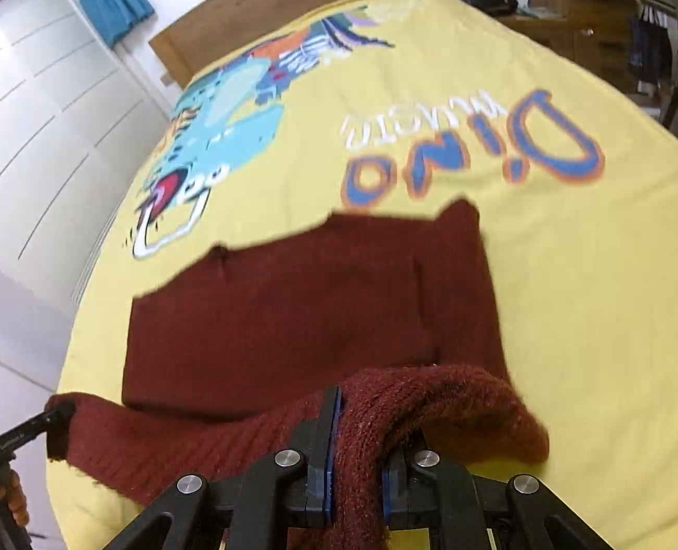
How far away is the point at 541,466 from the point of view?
0.171 meters

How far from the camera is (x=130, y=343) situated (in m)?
0.424

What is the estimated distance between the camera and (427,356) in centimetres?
24.4

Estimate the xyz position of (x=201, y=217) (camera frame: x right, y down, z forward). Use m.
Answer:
(-0.251, -0.109, 0.550)

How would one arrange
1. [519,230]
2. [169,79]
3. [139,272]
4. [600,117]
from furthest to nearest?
[169,79] > [139,272] > [600,117] > [519,230]

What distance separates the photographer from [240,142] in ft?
2.280

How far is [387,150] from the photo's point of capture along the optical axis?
1.421 feet

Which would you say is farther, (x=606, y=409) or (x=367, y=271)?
(x=367, y=271)

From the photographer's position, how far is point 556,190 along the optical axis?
28.6cm

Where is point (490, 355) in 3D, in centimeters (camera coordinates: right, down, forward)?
(11.5, 6.0, 22.0)

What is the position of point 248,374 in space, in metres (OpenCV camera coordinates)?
(-0.094, 0.100, 0.312)

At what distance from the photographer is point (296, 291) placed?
0.341 meters

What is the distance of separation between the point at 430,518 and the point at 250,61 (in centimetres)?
154.2

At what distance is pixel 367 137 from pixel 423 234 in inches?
9.63

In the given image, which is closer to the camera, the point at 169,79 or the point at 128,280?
the point at 128,280

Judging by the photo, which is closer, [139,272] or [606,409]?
[606,409]

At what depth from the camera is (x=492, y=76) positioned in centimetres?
48.9

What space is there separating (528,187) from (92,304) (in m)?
0.909

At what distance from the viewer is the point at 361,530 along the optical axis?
6.0cm

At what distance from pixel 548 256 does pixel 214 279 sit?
1.286 feet

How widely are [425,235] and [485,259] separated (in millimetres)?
69

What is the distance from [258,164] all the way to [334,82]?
1.072ft

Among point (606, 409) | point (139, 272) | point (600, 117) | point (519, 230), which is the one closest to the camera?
point (606, 409)
